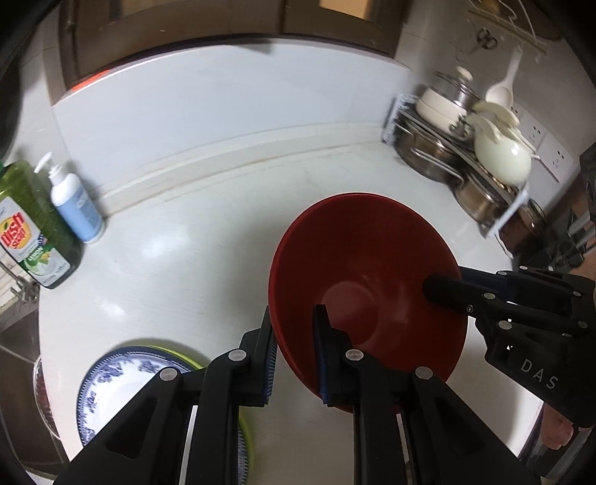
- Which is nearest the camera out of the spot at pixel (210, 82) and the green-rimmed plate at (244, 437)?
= green-rimmed plate at (244, 437)
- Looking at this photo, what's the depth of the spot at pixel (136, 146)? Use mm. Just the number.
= 285
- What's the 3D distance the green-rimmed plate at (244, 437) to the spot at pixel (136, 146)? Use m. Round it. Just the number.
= 0.44
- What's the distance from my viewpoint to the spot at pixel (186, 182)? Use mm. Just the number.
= 385
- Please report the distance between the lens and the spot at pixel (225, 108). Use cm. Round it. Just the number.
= 33
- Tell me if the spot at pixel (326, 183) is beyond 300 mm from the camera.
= Yes
